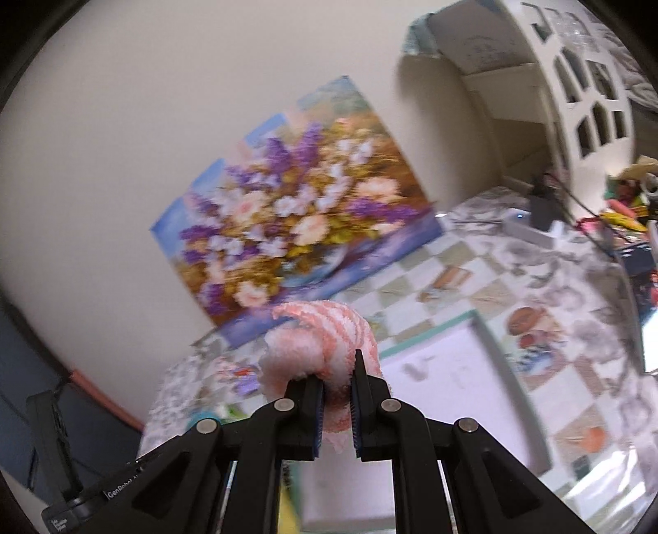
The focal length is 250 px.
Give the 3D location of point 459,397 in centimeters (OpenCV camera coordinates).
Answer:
(15.1, 13.0, 25.5)

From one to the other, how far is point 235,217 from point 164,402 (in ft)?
2.175

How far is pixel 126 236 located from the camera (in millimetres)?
542

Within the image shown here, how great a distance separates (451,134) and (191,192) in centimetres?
61.3

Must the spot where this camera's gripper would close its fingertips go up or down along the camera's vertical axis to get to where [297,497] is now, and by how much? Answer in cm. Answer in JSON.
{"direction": "down", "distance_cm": 23.2}

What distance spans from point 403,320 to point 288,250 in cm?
27.5

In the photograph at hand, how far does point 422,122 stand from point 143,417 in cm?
202.2

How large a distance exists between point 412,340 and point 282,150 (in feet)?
1.388

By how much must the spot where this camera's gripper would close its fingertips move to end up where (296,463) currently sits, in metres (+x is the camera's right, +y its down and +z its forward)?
(-0.052, 0.204, 0.155)

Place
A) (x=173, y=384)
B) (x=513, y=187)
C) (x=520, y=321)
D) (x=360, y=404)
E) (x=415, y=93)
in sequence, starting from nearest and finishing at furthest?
(x=360, y=404), (x=520, y=321), (x=415, y=93), (x=513, y=187), (x=173, y=384)

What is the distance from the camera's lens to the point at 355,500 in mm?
224

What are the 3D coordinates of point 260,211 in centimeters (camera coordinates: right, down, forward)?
(-15.3, -16.3, 49.3)

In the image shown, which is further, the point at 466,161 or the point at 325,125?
the point at 466,161

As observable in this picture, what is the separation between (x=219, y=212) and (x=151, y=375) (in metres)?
0.889

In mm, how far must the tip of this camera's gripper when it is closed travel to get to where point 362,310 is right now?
341

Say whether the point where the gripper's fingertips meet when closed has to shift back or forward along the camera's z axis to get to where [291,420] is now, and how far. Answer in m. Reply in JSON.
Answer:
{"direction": "back", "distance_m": 0.056}

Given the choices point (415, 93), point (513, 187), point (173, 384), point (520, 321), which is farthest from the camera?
point (173, 384)

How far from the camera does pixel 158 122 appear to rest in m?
0.396

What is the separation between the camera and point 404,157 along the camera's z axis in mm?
434

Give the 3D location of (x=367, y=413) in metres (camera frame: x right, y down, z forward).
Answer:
(0.011, 0.040, 0.074)

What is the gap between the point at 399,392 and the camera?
1.011 feet

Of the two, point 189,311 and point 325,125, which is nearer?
point 325,125

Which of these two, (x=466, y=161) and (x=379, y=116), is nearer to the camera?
(x=379, y=116)

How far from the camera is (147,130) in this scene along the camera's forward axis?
403 mm

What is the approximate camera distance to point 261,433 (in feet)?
0.205

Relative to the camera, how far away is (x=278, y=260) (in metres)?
0.530

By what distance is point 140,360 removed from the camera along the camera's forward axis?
82.8 cm
